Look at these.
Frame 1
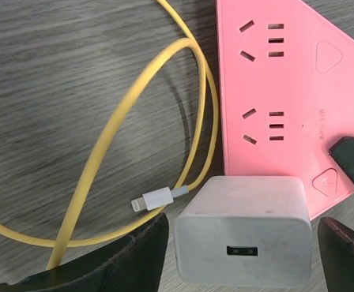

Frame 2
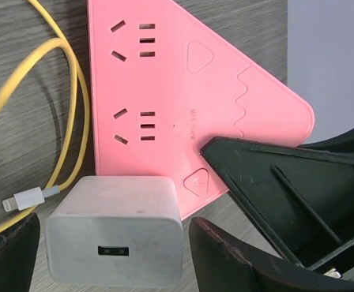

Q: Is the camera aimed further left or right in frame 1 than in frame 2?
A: Left
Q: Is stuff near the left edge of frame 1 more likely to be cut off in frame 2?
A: Yes
